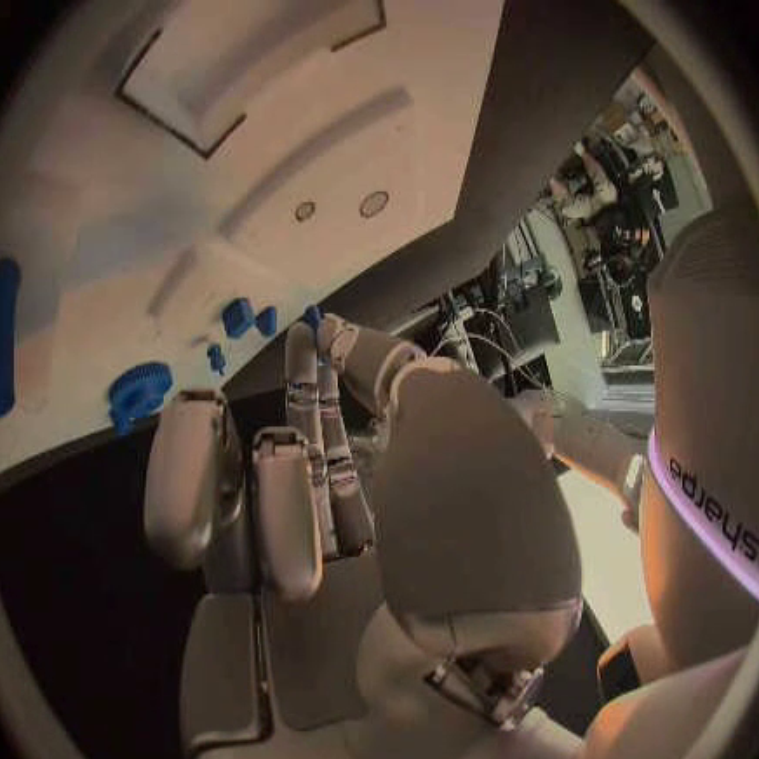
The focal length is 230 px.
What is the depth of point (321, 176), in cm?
9.3
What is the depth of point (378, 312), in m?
0.425
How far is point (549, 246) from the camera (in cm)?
205.5
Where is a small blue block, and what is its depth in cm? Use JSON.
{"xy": [237, 317], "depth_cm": 14.6}
